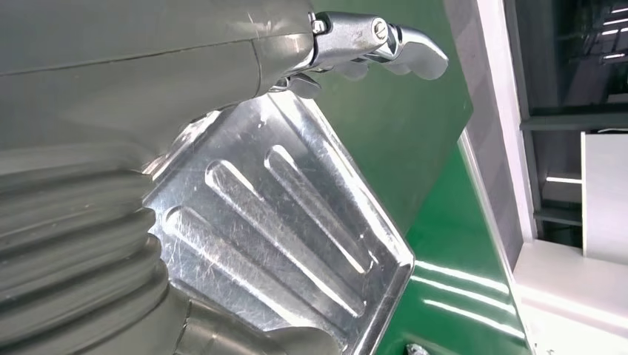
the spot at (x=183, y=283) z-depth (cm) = 20.1
